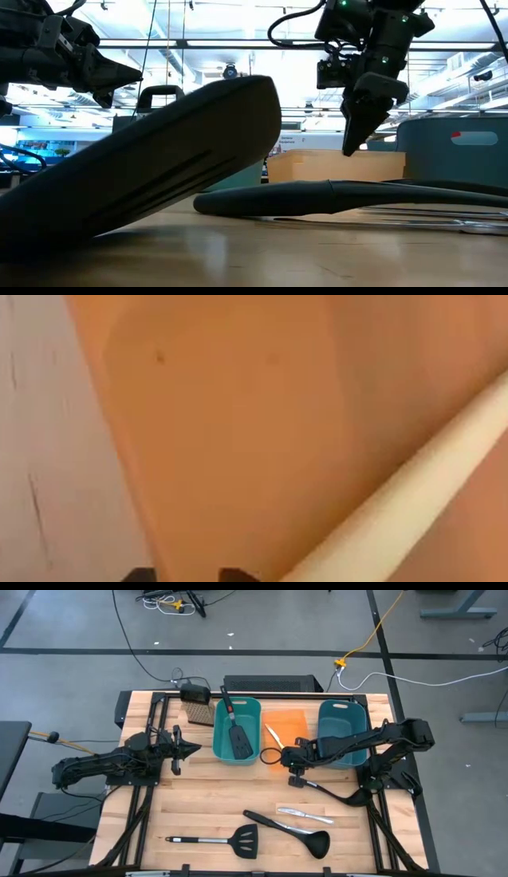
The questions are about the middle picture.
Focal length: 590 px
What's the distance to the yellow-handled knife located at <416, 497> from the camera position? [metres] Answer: Estimated at 0.180 metres.
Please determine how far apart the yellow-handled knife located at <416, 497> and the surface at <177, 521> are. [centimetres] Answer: Estimated: 7.0 centimetres.
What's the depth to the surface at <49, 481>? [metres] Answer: It's about 0.159 metres away.
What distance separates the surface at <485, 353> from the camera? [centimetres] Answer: Maybe 20.1 centimetres.
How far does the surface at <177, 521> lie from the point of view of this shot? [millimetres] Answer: It's roughly 168 millimetres from the lens.
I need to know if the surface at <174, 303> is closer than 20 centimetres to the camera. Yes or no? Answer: Yes.
